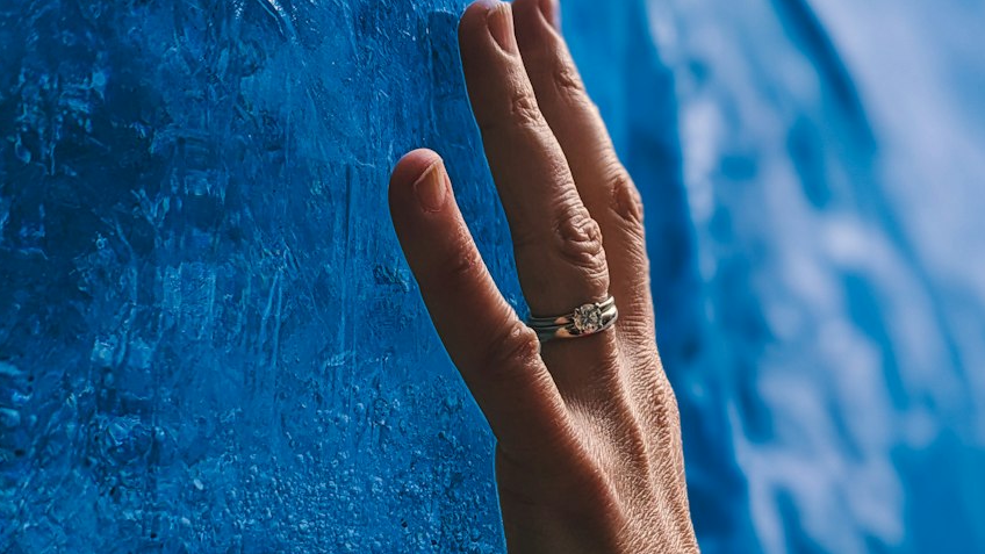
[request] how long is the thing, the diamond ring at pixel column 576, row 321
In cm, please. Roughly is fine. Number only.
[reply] 2
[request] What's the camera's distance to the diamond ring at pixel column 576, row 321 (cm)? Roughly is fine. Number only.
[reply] 47
